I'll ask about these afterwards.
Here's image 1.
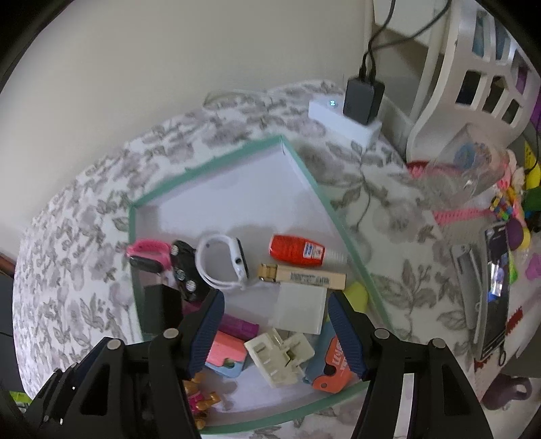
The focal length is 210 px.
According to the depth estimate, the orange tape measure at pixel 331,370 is 0.15 meters from the camera.
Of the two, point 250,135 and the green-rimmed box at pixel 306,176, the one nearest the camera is the green-rimmed box at pixel 306,176.
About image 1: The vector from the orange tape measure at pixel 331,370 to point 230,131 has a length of 0.35 meters.
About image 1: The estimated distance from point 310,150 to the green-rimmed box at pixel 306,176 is 0.07 meters.
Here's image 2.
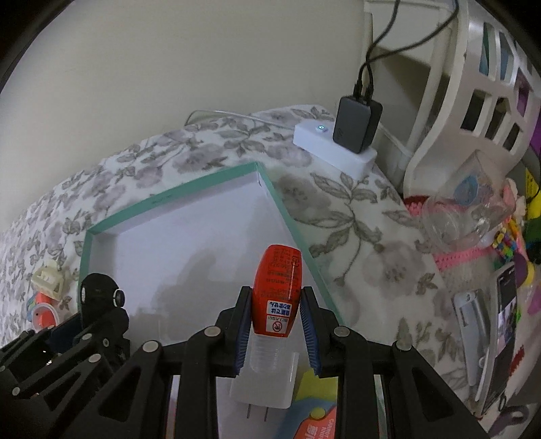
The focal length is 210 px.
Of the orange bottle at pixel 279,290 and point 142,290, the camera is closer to the orange bottle at pixel 279,290.
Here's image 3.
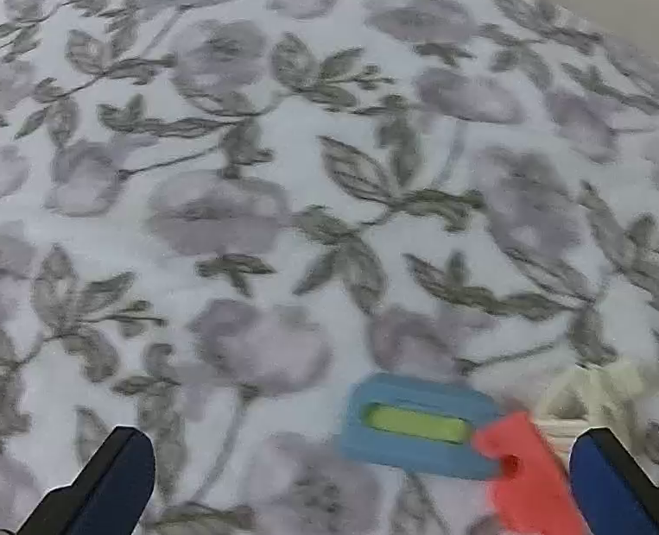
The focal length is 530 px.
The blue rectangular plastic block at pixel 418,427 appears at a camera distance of 0.21 meters.
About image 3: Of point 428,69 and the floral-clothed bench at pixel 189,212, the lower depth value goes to the floral-clothed bench at pixel 189,212.
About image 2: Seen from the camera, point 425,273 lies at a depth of 0.17 meters.
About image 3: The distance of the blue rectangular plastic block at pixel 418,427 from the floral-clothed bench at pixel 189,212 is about 0.16 meters.
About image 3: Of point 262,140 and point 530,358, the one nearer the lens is point 530,358.
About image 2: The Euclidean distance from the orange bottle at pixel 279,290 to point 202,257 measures 0.11 meters.
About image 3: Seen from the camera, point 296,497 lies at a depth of 0.22 meters.
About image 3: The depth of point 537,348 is 0.24 meters.
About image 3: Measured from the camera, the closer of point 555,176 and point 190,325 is point 190,325.
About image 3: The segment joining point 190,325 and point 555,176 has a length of 0.22 meters.
